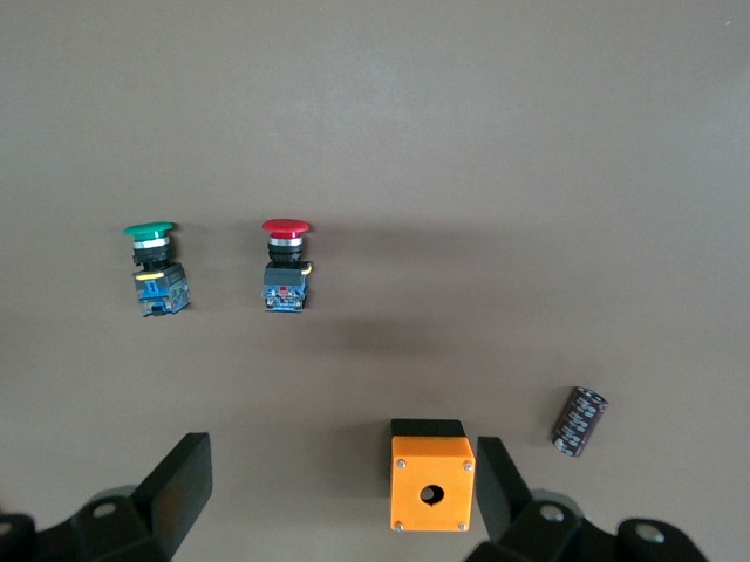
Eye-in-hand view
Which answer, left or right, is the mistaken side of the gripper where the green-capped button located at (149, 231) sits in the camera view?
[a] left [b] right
b
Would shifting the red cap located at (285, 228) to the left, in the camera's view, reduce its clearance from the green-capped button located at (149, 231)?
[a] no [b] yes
b
